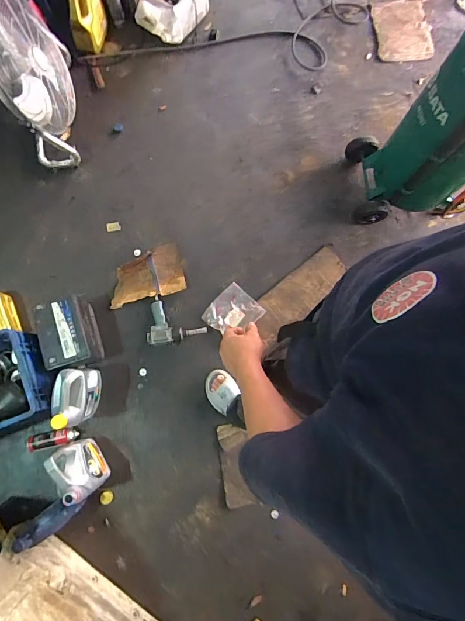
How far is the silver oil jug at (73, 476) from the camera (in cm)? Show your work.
Endpoints: (53, 482), (104, 456)
Actual span ≈ 20.7 cm
Apparent span = √((104 − 53)² + (482 − 456)²) = 57 px
Focal length ≈ 350 px
Distance = focal length × actual span ÷ apparent span = 350 × 20.7 ÷ 57 = 127.1 cm
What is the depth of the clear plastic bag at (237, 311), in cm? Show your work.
Endpoints: (244, 290), (210, 327)
Actual span ≈ 22.2 cm
Apparent span = √((244 − 210)² + (327 − 290)²) = 50 px
Distance = focal length × actual span ÷ apparent span = 350 × 22.2 ÷ 50 = 155.4 cm
